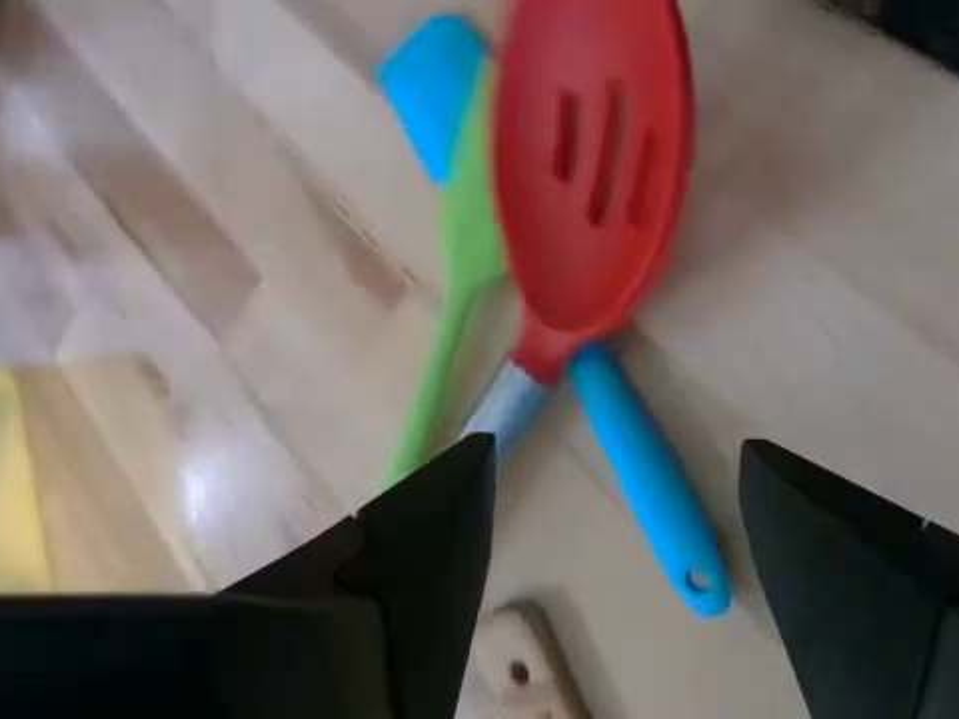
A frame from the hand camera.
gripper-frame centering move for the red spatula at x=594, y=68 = left: 0.3 centimeters / up: 6.9 centimeters
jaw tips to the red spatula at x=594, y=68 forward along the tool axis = 7.0 centimeters
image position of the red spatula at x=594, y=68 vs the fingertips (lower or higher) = higher
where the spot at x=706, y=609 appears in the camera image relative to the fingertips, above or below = below
